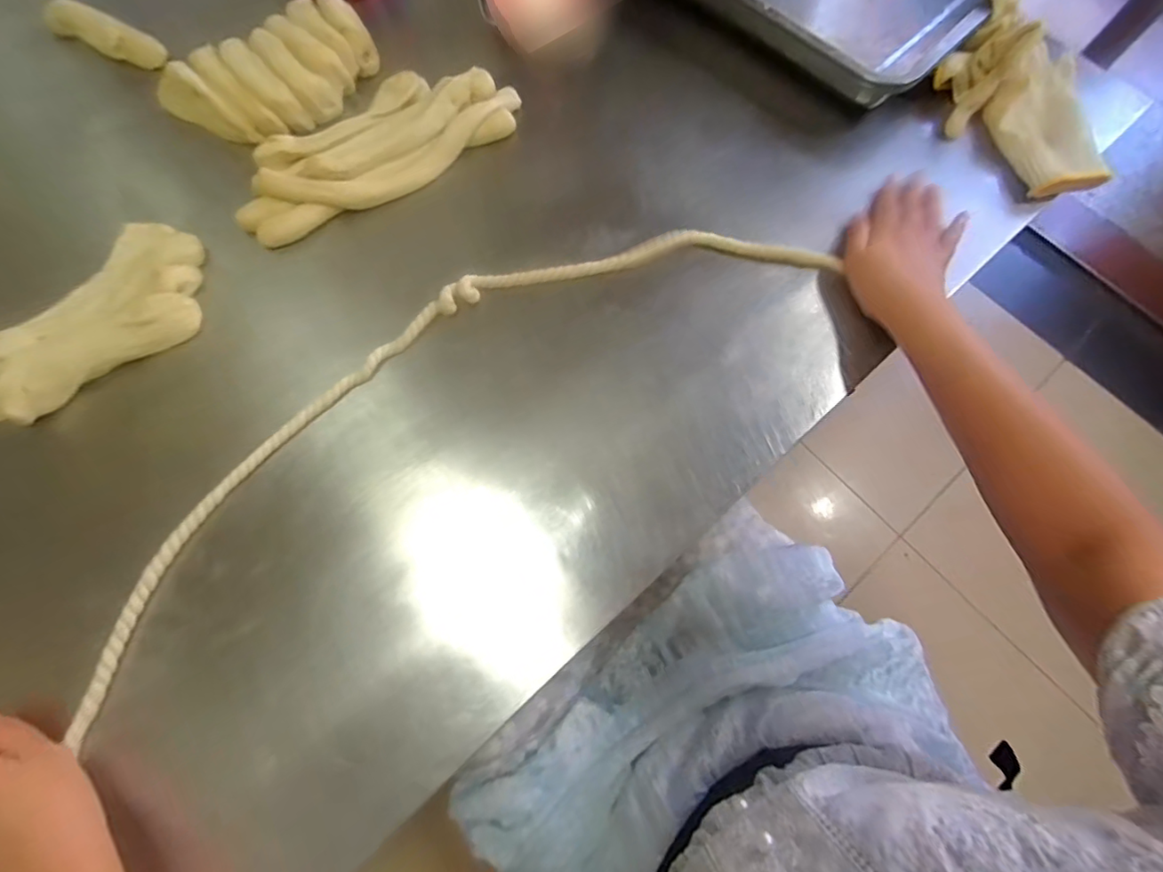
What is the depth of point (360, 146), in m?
0.48
